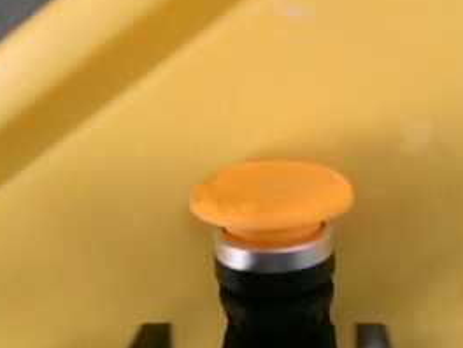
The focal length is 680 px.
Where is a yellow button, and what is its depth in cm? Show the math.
Position in the image: (270, 203)
Endpoints: (190, 203), (351, 203)
Span in pixels = 351 - 190 = 161 px
True span ≈ 3.7 cm
Distance = focal length * true span / span in pixels = 680 * 3.7 / 161 = 15.6 cm
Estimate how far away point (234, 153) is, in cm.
18.3
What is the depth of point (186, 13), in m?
0.161
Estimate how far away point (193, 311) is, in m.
0.192
